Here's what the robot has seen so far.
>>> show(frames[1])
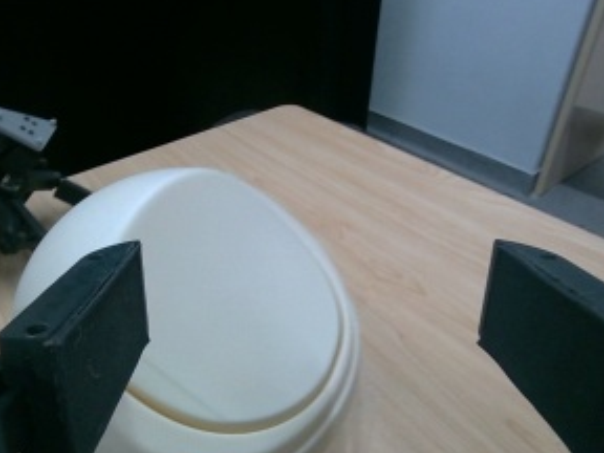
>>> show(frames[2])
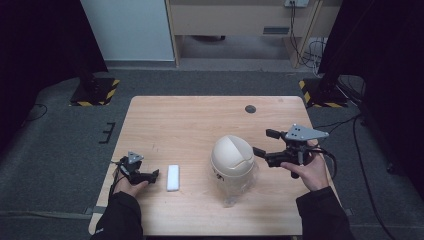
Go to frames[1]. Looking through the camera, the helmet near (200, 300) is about 148 mm away.
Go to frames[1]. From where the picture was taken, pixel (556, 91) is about 1400 mm away.
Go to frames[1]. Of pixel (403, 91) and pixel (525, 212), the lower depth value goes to pixel (525, 212).
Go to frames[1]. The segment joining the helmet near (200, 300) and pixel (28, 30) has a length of 1297 mm.
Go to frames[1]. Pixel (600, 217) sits 1452 mm from the camera.
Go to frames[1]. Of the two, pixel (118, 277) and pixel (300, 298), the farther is pixel (300, 298).
